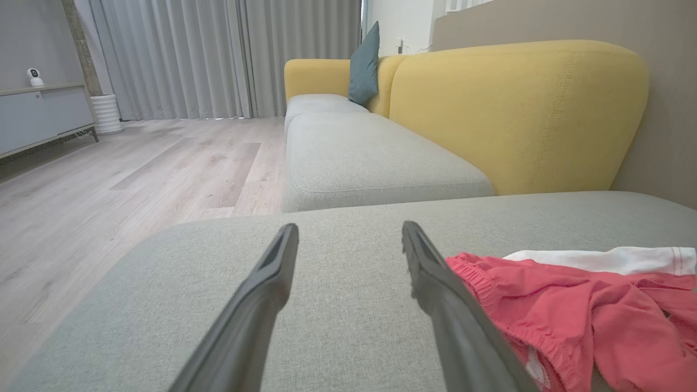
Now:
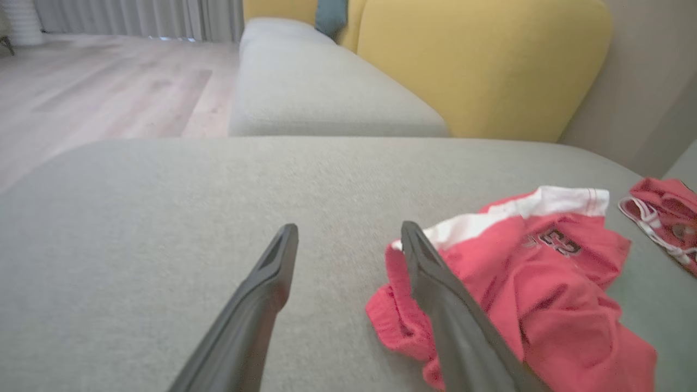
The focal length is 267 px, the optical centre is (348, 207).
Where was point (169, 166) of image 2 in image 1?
[246, 248]
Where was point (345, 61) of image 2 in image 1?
[381, 128]
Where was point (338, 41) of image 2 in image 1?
[371, 108]
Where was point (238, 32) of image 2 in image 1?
[281, 108]
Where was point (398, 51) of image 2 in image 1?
[431, 115]
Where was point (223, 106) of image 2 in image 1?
[270, 174]
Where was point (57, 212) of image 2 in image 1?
[156, 297]
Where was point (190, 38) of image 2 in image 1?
[240, 117]
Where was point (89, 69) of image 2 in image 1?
[158, 150]
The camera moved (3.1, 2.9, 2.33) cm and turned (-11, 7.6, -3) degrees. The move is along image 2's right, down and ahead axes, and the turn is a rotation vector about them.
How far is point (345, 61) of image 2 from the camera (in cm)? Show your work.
Match in image 1: (381, 128)
Lens distortion: small
Without the rotation = (381, 128) rotated by (11, -7.6, 3) degrees = (352, 70)
Parallax in y = 70 − 61 = 9 px, too small to triangulate
Depth by eye ≈ 104.6 cm
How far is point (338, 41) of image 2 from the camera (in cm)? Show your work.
Match in image 1: (371, 108)
Lens distortion: small
Without the rotation = (371, 108) rotated by (11, -7.6, 3) degrees = (343, 45)
Parallax in x = 343 − 338 = 5 px, too small to triangulate
Depth by eye ≈ 171.3 cm
